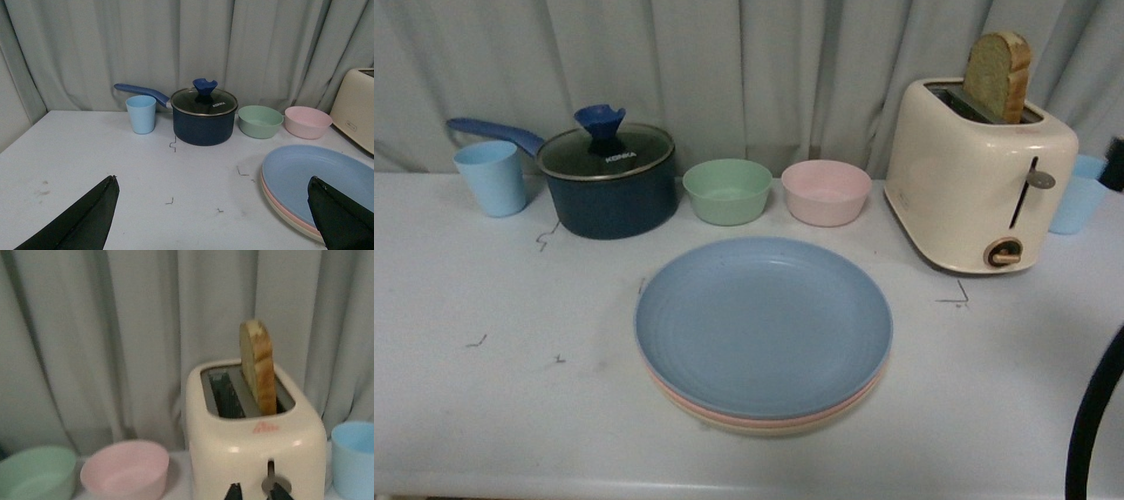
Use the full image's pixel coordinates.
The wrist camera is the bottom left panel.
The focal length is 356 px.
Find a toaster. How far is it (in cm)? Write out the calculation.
Position in the image: (255, 451)
Edges: (192, 471), (326, 456)
Size in pixels = √((326 − 192)² + (471 − 456)²) = 135 px
Actual size ≈ 12.4 cm
Distance from the camera = focal length × actual size ÷ size in pixels = 356 × 12.4 ÷ 135 = 32.7 cm
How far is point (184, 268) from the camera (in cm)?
41.7
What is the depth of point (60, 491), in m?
0.47
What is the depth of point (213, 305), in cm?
45.2
